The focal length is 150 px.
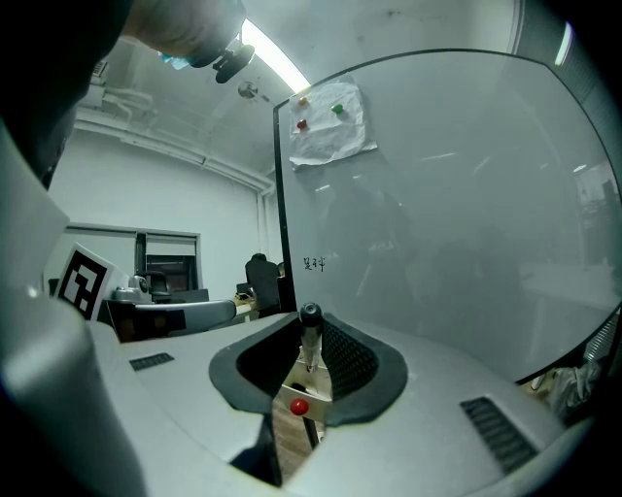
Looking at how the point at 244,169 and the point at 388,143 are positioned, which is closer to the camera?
the point at 388,143

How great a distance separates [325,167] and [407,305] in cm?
31.3

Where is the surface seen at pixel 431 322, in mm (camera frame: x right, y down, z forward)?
(203, 132, 189)

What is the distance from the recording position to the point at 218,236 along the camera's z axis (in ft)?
6.954

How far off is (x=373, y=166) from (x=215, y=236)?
8.051 feet

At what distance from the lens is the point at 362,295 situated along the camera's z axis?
24.9 cm

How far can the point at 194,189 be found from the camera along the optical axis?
1.880 m

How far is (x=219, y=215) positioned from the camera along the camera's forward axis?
2189mm

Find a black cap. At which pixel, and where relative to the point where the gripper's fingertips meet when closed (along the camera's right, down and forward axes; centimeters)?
[309, 315], offset (0.6, -0.4, -1.1)

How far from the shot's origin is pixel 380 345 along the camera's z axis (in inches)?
2.41

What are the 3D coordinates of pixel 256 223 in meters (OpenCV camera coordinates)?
(-1.071, -0.407, 2.760)

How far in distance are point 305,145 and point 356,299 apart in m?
0.367

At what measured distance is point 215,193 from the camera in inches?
85.49

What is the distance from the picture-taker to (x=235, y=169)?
2269mm

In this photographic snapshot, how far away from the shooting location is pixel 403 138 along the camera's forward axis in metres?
0.218

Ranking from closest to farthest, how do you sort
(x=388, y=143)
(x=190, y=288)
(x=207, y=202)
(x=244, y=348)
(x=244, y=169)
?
(x=244, y=348)
(x=388, y=143)
(x=190, y=288)
(x=207, y=202)
(x=244, y=169)

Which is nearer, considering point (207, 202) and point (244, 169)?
point (207, 202)

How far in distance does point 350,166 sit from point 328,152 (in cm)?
6.4

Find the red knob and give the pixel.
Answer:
(299, 407)
